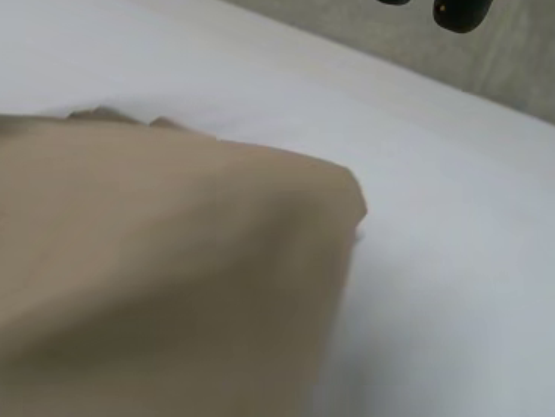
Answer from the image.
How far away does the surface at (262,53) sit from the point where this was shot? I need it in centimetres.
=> 61.7 cm.
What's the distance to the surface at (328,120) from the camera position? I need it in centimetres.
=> About 48.8 cm.
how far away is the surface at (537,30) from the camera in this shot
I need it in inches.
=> Roughly 23.8 in from the viewpoint.
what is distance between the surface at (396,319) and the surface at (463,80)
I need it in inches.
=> My estimate is 17.7 in.
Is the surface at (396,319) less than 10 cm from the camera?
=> no
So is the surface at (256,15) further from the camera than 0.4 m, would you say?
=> yes
